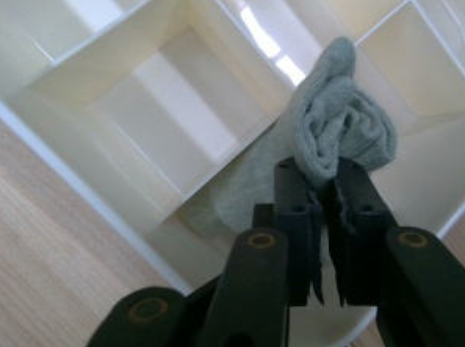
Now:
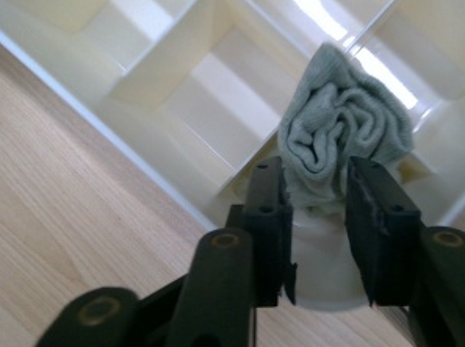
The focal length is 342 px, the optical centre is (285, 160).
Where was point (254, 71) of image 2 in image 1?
[207, 79]
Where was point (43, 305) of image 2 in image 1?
out of view
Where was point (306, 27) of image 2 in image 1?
[267, 42]
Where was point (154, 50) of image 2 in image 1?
[96, 42]
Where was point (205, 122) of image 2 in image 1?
[144, 130]
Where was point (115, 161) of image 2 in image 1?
[18, 164]
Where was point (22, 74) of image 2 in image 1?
out of view
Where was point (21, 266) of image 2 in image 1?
out of view
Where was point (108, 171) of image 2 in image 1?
[8, 175]
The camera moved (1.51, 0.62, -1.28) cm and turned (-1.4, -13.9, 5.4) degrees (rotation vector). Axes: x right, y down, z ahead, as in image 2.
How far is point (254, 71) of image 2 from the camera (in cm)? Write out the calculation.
Same point in image 1: (207, 79)
Lens distortion: small
Without the rotation = (207, 79) rotated by (1.4, 13.9, -5.4) degrees = (284, 76)
Disparity in x = 284 - 254 = 30 px
Pixels from centre = 284 - 285 = -1 px
Depth = (focal length * move right - pixels from centre * move ahead) / disparity = (342 * 1.51 - (-1) * (-1.28)) / 30 = (516.42 - 1.28) / 30 = 515.14 / 30 = 17.2 cm
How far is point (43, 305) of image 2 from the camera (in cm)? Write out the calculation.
Same point in image 1: out of view, so can't triangulate
Depth by eye ≈ 18.0 cm
